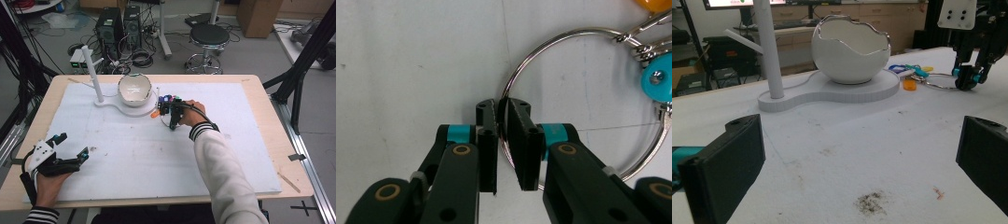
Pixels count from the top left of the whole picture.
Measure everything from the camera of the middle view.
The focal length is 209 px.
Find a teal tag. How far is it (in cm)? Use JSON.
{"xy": [665, 84], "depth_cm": 9.0}
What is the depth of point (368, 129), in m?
0.11
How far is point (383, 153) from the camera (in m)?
0.11
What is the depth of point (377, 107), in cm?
10.5
